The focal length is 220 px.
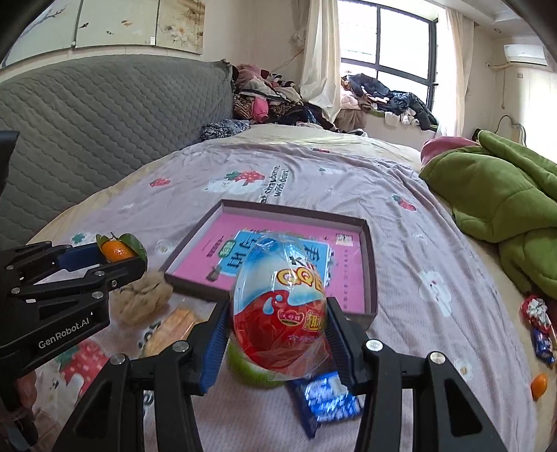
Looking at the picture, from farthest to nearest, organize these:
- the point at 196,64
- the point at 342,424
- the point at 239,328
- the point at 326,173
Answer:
the point at 196,64, the point at 326,173, the point at 342,424, the point at 239,328

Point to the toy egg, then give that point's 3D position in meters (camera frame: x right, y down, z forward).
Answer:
(280, 308), at (0.001, 0.034, 0.088)

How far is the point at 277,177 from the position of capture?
2.067 ft

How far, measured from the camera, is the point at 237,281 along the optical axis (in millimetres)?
102

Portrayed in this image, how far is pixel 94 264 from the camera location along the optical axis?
14.0cm

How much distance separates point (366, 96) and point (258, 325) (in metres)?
2.994

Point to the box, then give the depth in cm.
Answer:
[367, 246], 36.2 cm

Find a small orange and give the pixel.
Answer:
(539, 385)

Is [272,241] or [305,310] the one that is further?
[272,241]

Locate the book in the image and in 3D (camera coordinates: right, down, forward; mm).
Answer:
(222, 246), at (-97, 35, 379)

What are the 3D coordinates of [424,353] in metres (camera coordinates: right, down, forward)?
(0.181, 0.152, 0.195)

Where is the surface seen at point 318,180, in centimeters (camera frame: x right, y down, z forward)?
(11.5, -13.1, 62.3)

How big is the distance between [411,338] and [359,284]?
114 mm

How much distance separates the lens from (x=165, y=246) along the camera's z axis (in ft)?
1.188

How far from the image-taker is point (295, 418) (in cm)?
14.9

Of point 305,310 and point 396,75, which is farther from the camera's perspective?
point 396,75

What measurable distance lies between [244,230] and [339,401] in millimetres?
331

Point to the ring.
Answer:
[244,369]

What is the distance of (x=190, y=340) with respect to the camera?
0.074m

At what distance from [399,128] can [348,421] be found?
9.683ft

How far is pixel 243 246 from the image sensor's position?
0.380m

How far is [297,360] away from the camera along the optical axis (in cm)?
8.9

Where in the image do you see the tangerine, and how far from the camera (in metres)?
(115, 250), 0.137 metres
